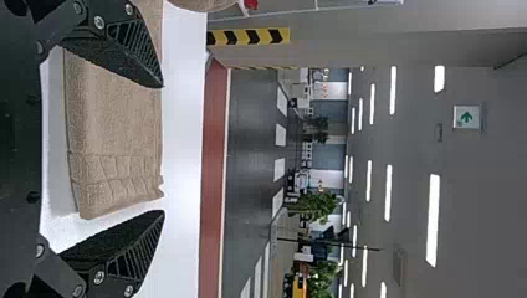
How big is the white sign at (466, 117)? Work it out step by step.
Physical size ~ 22.5 cm
Edges: (466, 106), (466, 128)
Apparent size = 128 - 106 = 22 px
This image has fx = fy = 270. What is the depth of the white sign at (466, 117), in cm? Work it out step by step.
Distance = focal length * physical size / apparent size = 270 * 22.5 / 22 = 276.1 cm
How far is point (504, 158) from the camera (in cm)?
238.1
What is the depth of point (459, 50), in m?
2.203
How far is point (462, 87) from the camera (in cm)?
311.3
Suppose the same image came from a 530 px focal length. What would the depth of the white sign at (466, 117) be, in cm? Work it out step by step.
Distance = focal length * physical size / apparent size = 530 * 22.5 / 22 = 542.0 cm
